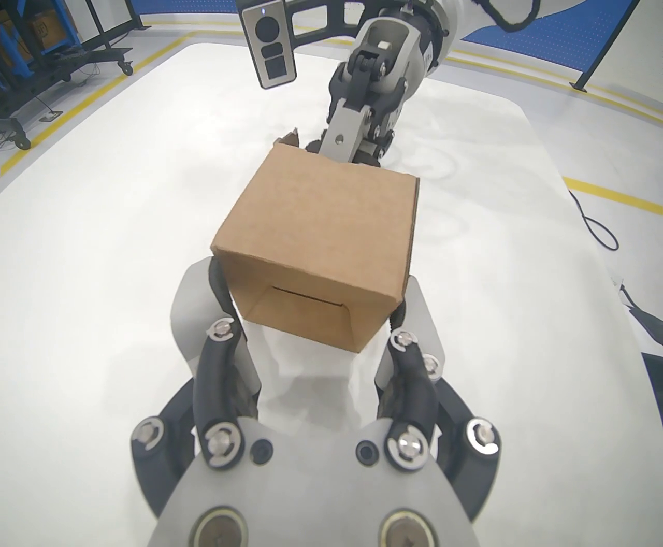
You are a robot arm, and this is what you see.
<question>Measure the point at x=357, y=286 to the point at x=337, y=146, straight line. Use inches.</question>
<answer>4.0 in.</answer>
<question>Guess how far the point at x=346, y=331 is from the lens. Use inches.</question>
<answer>5.2 in.</answer>
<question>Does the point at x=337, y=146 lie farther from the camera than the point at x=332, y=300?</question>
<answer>Yes.</answer>
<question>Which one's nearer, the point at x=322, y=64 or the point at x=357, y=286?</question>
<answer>The point at x=357, y=286.</answer>
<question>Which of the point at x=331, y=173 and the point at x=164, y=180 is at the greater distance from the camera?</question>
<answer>The point at x=164, y=180.</answer>
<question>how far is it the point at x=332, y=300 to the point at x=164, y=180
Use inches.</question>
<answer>8.7 in.</answer>
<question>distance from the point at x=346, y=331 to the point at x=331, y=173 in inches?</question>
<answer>3.3 in.</answer>
